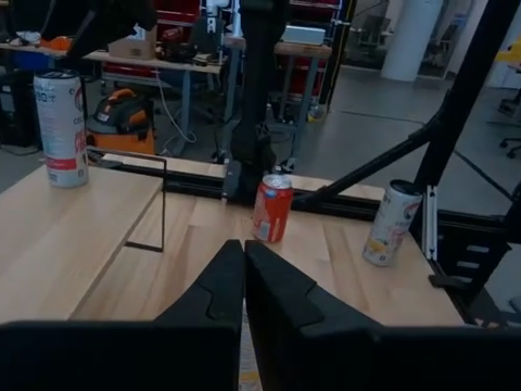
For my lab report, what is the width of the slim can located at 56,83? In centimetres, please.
5.4
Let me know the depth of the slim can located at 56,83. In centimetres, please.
42.6
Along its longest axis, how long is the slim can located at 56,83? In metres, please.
0.157
